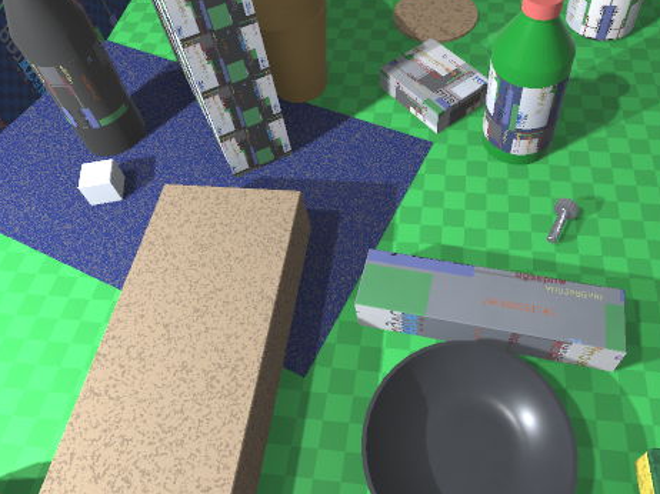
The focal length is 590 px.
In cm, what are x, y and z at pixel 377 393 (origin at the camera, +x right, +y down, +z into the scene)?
(3.3, 9.7, 40.6)

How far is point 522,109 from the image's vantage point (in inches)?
18.38

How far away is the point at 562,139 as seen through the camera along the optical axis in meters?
0.537

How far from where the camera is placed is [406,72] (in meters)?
0.569

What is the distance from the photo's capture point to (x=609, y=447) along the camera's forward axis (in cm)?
39.7

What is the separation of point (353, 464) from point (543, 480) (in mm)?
124

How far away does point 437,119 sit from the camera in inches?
21.28

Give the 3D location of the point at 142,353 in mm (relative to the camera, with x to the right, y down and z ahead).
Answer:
(-124, 69, 416)

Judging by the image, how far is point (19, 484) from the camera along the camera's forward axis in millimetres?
440

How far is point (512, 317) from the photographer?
0.413m

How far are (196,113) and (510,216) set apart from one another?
1.099 feet

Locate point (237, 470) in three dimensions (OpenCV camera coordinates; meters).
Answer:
(-0.053, 0.130, 0.370)

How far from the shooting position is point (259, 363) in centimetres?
40.1

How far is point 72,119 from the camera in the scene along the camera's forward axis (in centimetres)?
55.2
